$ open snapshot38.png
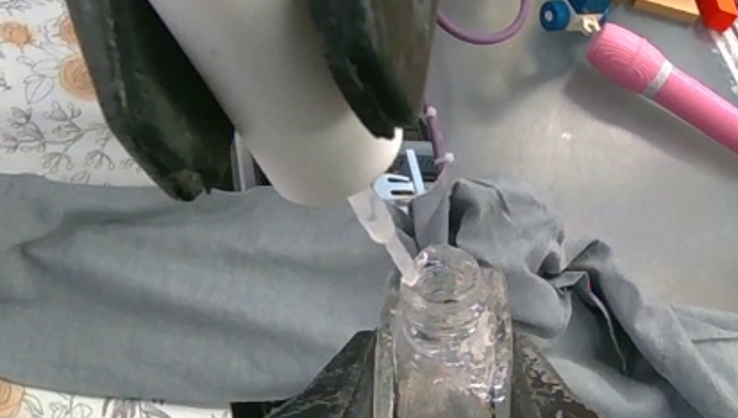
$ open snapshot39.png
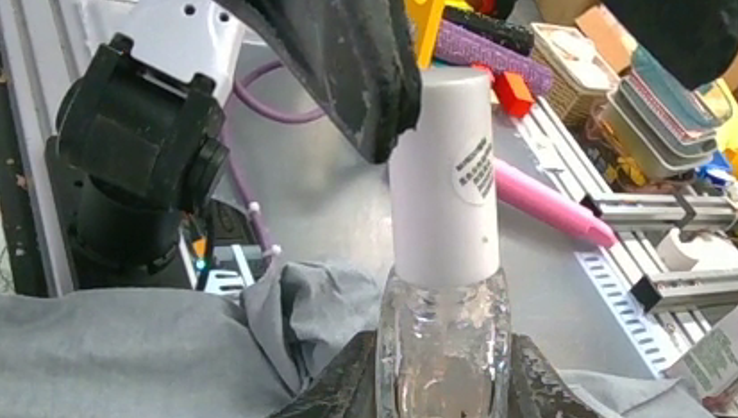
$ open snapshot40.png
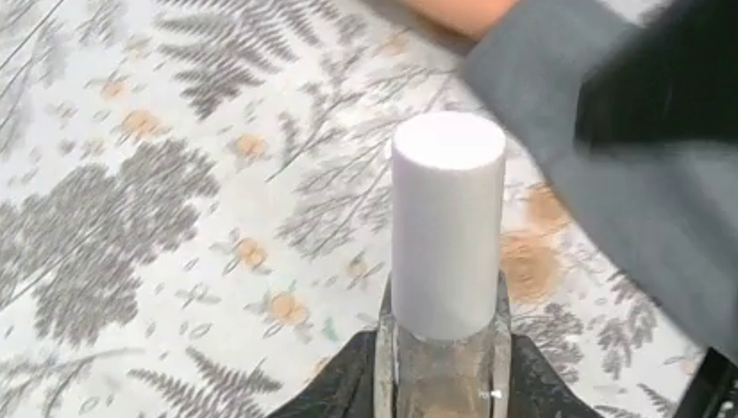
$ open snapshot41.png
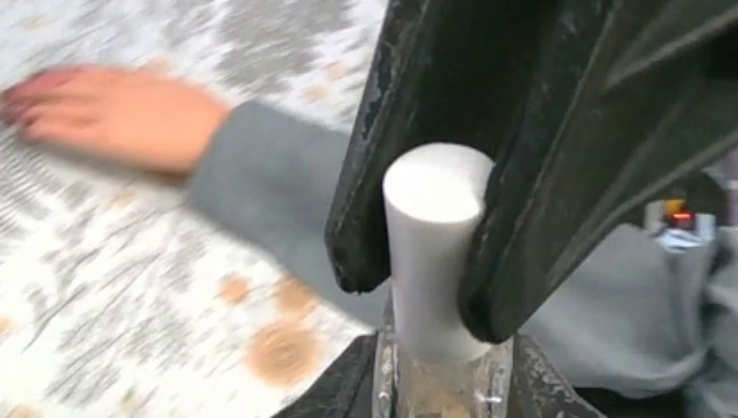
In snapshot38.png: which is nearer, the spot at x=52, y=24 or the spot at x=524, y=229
spot at x=524, y=229
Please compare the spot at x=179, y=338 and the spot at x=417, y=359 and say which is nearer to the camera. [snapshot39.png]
spot at x=417, y=359
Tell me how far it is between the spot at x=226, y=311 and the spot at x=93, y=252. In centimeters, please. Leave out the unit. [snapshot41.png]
9.1
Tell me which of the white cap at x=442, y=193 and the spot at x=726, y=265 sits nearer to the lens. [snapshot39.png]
white cap at x=442, y=193
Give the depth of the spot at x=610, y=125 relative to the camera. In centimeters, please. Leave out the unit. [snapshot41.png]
10.1
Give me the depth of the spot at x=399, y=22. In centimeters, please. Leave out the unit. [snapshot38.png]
7.1
